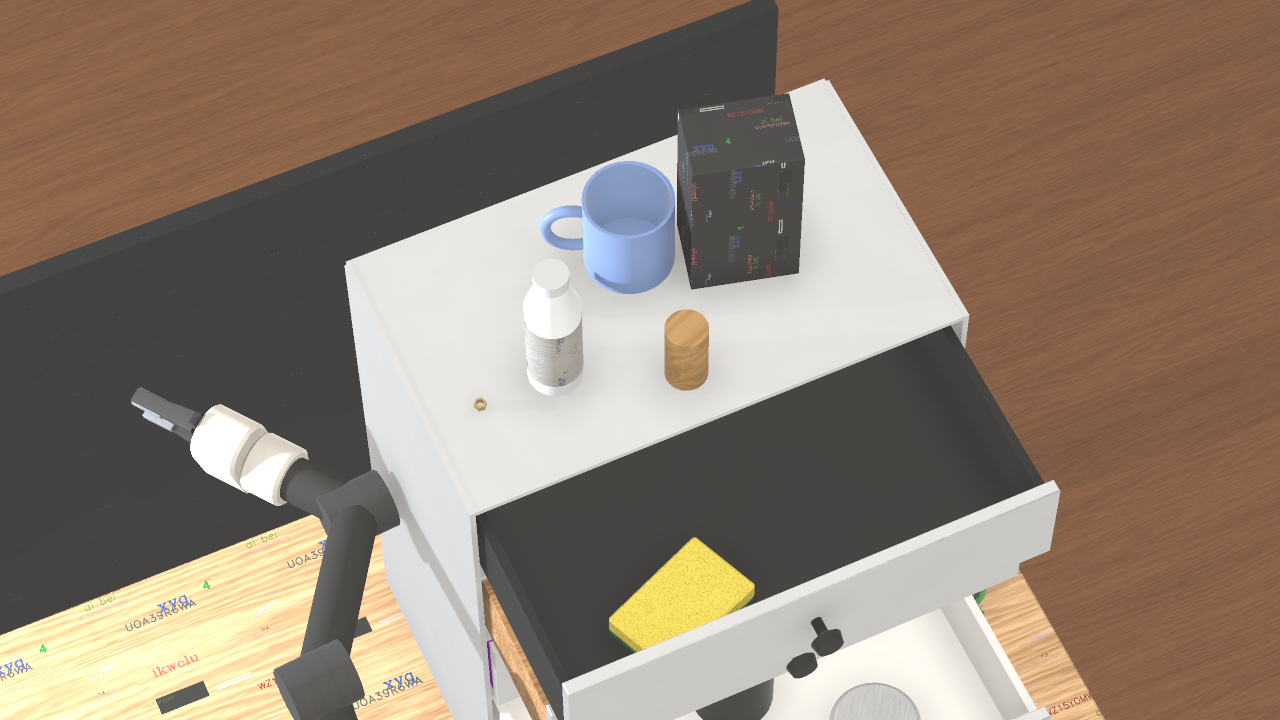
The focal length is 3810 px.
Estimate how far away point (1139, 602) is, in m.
4.798
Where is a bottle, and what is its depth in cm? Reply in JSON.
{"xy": [553, 330], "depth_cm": 311.9}
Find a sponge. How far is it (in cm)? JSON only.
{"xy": [681, 598], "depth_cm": 320.3}
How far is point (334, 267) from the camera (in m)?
3.923
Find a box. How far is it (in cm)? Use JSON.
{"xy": [739, 190], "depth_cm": 314.5}
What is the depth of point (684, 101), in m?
3.951
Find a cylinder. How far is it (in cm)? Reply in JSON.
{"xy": [686, 349], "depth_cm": 315.3}
